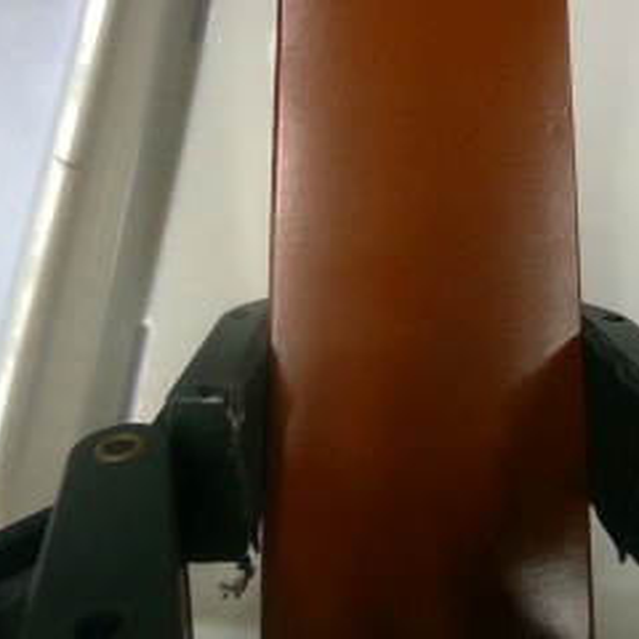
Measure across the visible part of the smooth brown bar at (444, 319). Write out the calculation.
Physical size ≈ 4.1 cm
Edge pixels: (272, 319), (579, 319)
Size in pixels = 579 - 272 = 307 px
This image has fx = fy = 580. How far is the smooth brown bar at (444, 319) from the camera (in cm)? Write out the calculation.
Distance from the camera = focal length * physical size / size in pixels = 580 * 4.1 / 307 = 7.7 cm
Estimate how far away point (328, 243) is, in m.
0.078
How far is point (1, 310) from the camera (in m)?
0.143
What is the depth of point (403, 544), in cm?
7.3
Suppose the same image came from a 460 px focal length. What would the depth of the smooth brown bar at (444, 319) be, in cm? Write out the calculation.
Distance from the camera = focal length * physical size / size in pixels = 460 * 4.1 / 307 = 6.1 cm
